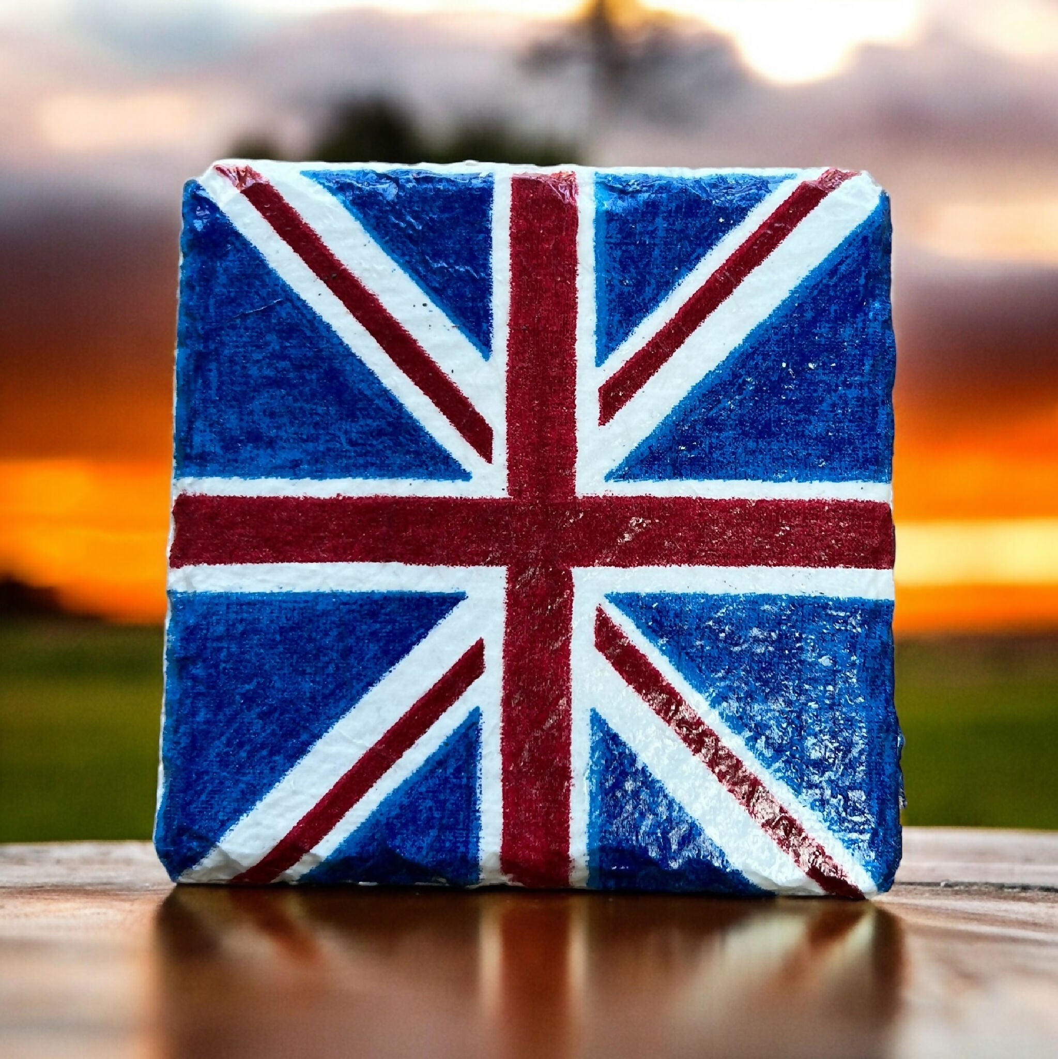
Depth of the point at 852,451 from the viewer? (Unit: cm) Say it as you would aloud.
twenty-six centimetres
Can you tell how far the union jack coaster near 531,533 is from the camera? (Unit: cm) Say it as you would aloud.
twenty-five centimetres
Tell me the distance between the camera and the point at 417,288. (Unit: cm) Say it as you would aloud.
twenty-six centimetres
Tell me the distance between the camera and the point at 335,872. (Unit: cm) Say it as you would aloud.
twenty-five centimetres
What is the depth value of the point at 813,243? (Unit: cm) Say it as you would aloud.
twenty-six centimetres
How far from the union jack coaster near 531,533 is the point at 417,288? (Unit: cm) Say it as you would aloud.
four centimetres
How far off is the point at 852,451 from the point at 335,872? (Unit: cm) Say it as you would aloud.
nine centimetres
